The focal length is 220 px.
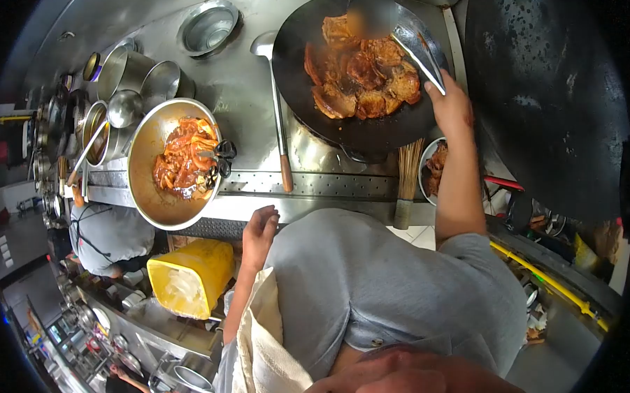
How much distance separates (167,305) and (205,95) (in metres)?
1.206

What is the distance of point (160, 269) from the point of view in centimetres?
96.7

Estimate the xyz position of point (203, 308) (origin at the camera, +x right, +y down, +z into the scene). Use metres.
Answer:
(-0.622, 0.635, 0.967)

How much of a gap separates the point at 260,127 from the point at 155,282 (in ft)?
3.686

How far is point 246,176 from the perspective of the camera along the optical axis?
645 mm

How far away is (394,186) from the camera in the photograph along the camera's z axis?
0.647 meters

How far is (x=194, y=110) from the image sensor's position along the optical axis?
0.504m

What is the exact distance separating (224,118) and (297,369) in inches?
26.64

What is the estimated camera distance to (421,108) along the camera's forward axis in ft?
1.690

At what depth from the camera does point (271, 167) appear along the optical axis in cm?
63.6

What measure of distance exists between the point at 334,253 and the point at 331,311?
0.092 metres

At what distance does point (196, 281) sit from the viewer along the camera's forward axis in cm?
107.2

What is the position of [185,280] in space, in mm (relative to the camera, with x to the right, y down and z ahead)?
(-753, 503, 1026)

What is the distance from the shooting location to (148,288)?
1.237 m

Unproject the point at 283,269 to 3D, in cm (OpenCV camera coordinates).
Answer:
(-4.9, 11.5, 32.2)

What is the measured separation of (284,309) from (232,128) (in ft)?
1.850

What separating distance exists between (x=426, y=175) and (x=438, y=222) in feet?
0.920

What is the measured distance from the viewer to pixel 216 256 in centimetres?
119.9
